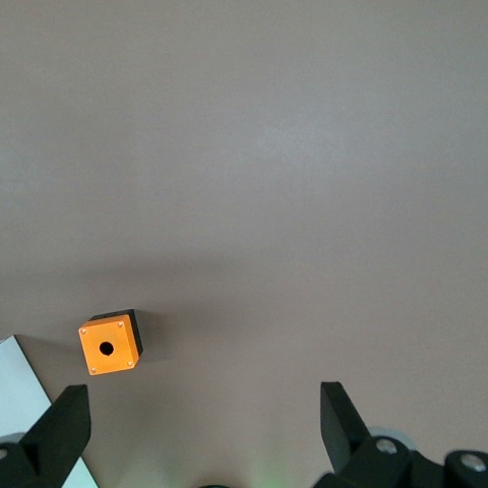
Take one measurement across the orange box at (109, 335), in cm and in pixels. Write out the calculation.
Physical span ≈ 8.7 cm
Opposite edges: (105, 314), (116, 370)
Apparent span = sqrt((116 - 105)^2 + (370 - 314)^2) = 57 px
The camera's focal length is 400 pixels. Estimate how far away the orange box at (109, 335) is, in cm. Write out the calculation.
Depth = focal length * physical span / apparent span = 400 * 8.7 / 57 = 61.1 cm
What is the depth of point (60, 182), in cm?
62.2
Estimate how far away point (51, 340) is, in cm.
65.9
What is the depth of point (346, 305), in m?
0.646
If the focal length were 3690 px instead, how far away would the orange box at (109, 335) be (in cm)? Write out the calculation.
Depth = focal length * physical span / apparent span = 3690 * 8.7 / 57 = 563.2 cm
